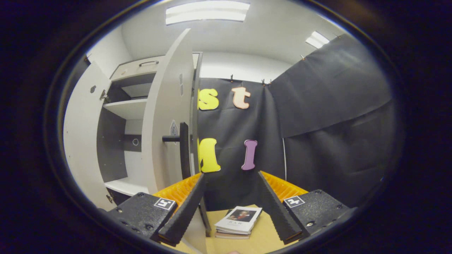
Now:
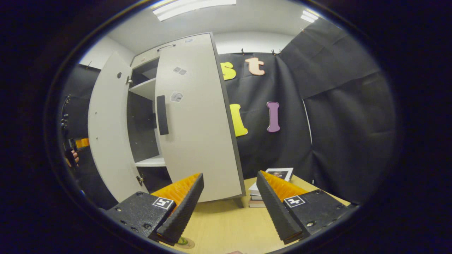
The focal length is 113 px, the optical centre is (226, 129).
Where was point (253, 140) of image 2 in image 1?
[224, 177]
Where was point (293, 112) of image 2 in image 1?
[271, 151]
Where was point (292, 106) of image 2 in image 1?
[270, 145]
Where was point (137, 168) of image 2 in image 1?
[106, 187]
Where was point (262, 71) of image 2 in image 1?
[247, 104]
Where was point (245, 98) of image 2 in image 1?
[222, 133]
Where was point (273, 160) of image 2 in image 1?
[243, 197]
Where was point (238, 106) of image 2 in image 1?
[214, 140]
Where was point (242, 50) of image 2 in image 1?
[231, 76]
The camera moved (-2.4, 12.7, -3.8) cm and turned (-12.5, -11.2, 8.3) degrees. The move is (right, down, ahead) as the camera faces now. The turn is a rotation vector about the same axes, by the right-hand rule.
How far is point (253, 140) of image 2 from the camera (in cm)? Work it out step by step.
In image 1: (224, 177)
Lens distortion: too large to triangulate
Depth by eye ≈ 91.4 cm
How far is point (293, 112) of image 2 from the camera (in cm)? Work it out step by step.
In image 1: (271, 151)
Lens distortion: too large to triangulate
Depth by eye ≈ 88.6 cm
